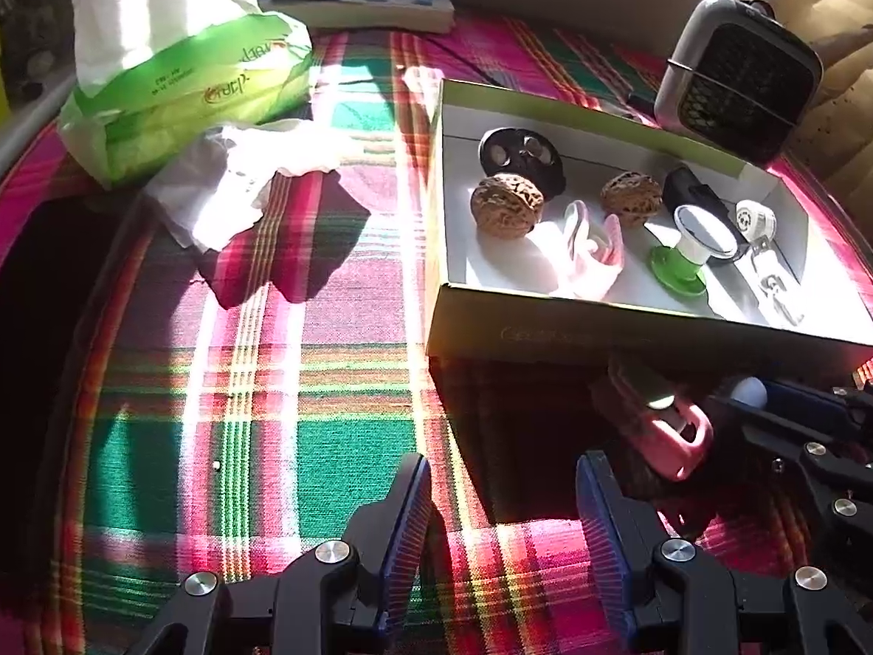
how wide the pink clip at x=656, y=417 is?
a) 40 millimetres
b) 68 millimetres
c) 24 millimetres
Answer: c
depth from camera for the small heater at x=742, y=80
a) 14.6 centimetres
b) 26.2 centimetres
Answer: b
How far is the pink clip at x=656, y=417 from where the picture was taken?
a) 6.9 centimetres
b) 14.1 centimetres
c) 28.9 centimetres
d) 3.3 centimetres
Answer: b
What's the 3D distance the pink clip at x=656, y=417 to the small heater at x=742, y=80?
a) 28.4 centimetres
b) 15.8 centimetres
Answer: a
